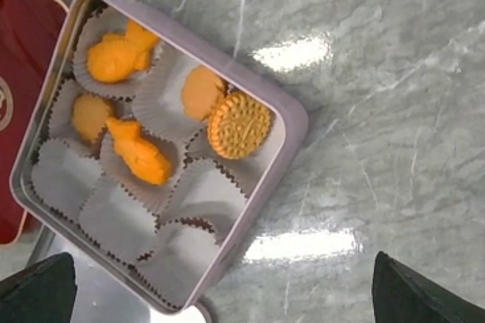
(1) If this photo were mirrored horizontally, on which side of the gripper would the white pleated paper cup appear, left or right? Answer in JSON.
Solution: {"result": "right"}
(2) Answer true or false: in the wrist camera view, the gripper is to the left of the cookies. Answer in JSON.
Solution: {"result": "false"}
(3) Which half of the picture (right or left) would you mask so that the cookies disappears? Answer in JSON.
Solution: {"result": "left"}
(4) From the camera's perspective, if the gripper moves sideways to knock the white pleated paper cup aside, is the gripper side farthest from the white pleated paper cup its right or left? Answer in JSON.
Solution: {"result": "right"}
